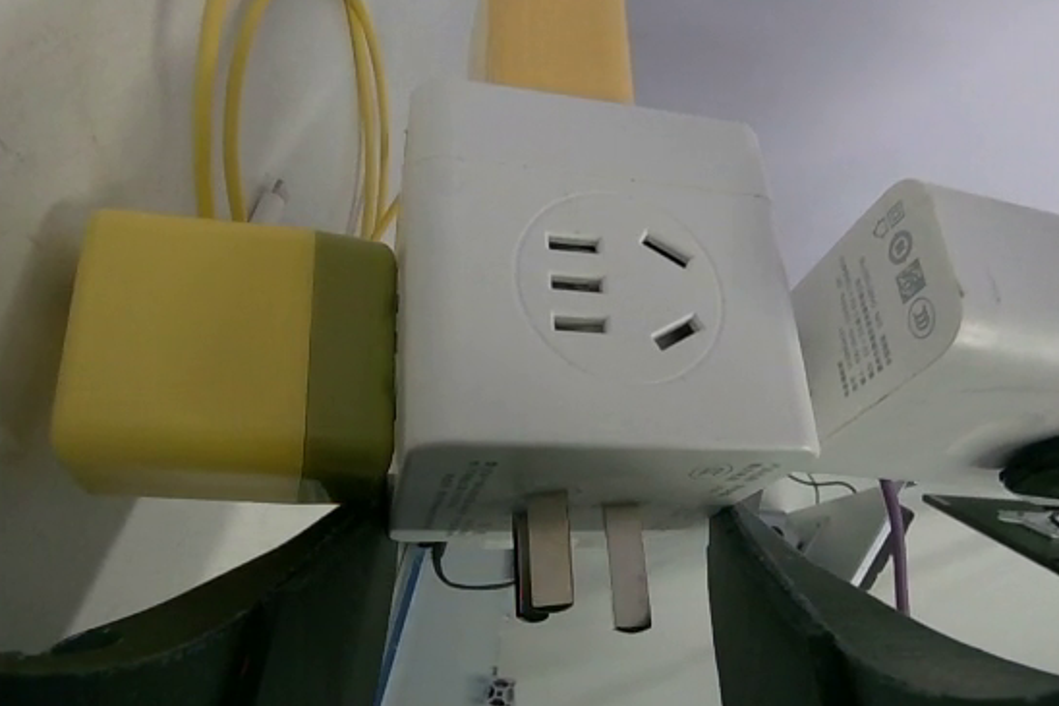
[request] If a sheet slid horizontally across the camera's lens and covered the yellow block @ 553,24 before the yellow plug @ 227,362, which side did it come in from, left or right?
[reply] Right.
[request] In OpenGL-style texture coordinates with v = 0 at the bottom of the image, which has the greater v, the yellow plug or the yellow block @ 553,24?
[reply] The yellow block.
[request] If the yellow plug tows the white adapter cube @ 600,343 behind it, which way is the pair heading in the image, right or left?
[reply] Left.
[request] If you convert top-origin pixel y to y-up coordinates using y' = height - y, which has the larger y', the yellow plug or the yellow block @ 553,24?
[reply] The yellow block.
